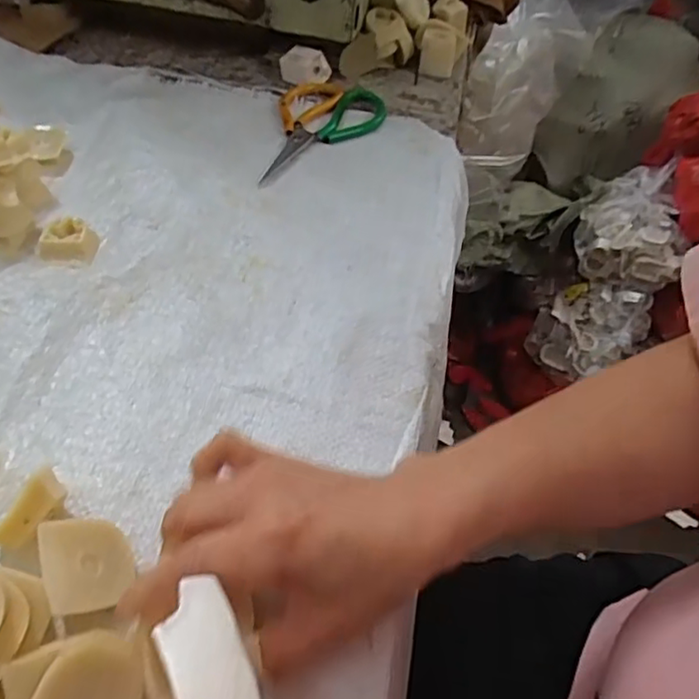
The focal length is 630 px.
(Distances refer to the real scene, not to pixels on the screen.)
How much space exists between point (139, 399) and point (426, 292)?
0.698 ft

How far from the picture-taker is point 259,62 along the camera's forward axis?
67.3 cm

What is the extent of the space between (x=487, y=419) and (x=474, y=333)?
8.63 inches

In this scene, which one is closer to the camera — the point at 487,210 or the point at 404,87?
the point at 404,87

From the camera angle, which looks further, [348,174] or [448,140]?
[448,140]

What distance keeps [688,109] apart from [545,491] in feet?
3.755

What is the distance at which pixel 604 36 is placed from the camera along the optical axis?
1.330 metres

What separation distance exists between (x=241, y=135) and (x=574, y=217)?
2.907ft

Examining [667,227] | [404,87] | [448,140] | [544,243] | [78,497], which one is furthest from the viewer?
[544,243]

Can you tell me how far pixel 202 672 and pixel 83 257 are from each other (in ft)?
1.039

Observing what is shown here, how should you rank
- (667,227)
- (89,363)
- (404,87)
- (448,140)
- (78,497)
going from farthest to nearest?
(667,227) → (404,87) → (448,140) → (89,363) → (78,497)

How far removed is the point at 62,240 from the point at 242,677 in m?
0.332

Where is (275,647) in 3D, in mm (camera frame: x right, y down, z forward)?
(-30, 117, 252)

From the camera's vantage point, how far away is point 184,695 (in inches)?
7.41

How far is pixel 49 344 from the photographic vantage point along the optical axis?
37.9 centimetres

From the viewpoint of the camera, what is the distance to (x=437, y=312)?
446 millimetres

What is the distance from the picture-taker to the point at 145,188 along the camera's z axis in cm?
49.4

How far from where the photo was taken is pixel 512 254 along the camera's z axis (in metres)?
1.273

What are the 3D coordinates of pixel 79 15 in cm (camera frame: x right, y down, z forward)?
(-31.3, -38.8, 68.9)

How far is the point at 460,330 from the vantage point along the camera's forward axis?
1368mm

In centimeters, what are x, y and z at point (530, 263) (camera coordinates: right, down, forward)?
(37.0, -17.9, 130.0)

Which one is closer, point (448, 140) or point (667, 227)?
point (448, 140)

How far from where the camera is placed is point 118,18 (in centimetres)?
68.3
